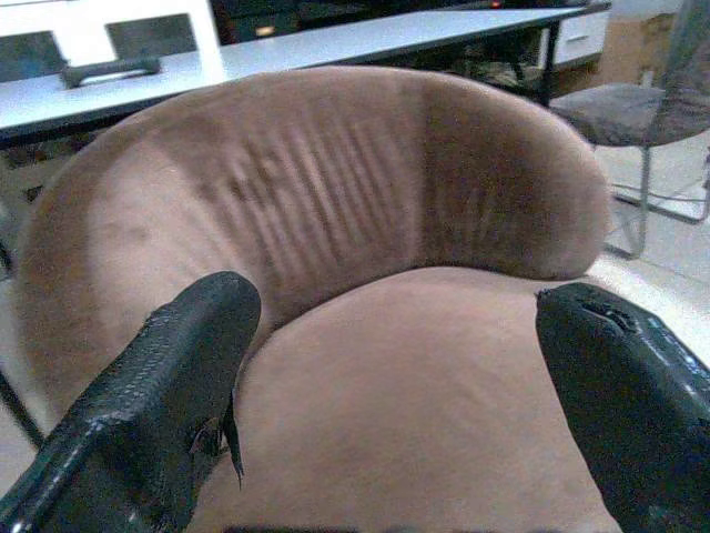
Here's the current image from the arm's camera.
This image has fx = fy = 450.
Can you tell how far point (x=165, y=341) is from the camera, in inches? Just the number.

2.8

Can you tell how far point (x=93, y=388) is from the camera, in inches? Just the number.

2.5

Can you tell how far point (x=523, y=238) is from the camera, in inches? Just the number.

30.8

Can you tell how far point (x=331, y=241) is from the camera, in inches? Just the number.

30.6

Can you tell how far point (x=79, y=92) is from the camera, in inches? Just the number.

35.4

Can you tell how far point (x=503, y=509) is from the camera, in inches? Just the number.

18.2

